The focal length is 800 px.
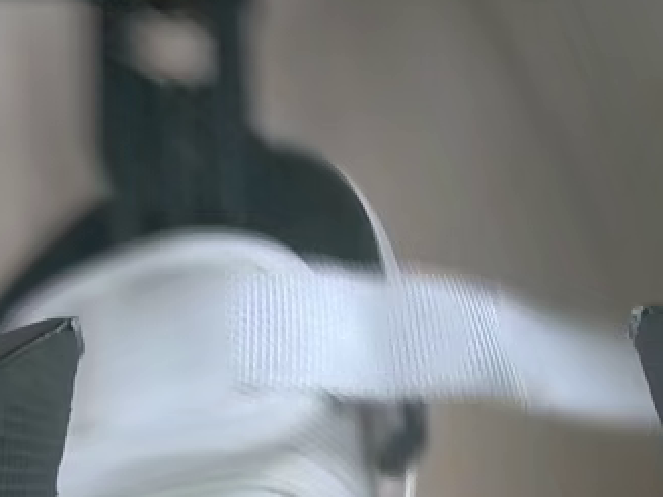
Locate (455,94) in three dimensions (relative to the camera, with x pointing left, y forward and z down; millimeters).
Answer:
(-33, 219, -41)

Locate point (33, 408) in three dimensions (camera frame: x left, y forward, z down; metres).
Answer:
(0.032, 0.084, 0.017)

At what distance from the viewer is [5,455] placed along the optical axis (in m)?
0.074

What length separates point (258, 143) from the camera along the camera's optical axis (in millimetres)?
169

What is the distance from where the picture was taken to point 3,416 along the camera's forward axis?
75 mm

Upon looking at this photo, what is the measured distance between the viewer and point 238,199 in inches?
6.25

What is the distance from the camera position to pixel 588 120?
21.3cm

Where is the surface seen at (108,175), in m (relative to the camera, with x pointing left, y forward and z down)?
(0.045, 0.162, -0.015)

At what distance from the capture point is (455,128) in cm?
21.4

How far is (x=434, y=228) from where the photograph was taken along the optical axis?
0.645ft

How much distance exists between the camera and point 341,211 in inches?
6.92

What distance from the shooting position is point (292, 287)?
0.474 ft
